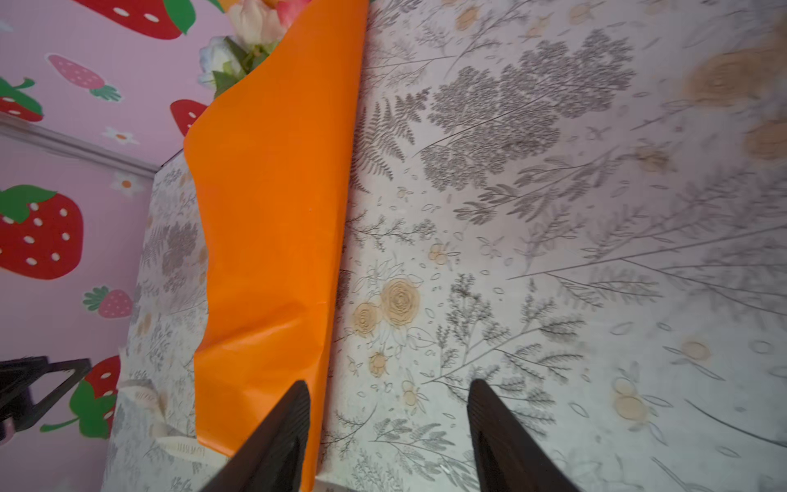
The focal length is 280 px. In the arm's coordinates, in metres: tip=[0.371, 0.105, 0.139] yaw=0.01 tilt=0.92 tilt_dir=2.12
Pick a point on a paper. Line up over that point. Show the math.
Paper: at (273, 213)
Where the gripper would land: (485, 360)
Offset right in the picture ~ -0.196 m
Offset up in the picture ~ 0.130 m
Picture right, in the arm's axes = (cos(yaw), sin(yaw)) = (cos(0.01), sin(0.01)) = (1.000, 0.010)
Picture up, in the arm's axes = (-sin(yaw), cos(yaw)) = (-0.010, 1.000)
Move = offset right * picture right + offset up * picture up = -0.196 * (1.000, 0.010) + 0.130 * (-0.010, 1.000) = (-0.197, 0.128) m
New position = tip + move = (0.371, 0.105) + (-0.197, 0.128) = (0.174, 0.233) m
Length of the move = sqrt((-0.197)**2 + 0.128**2) = 0.235 m
Lined up to begin with (within 0.02 m)? 0.235 >= 0.02, so no
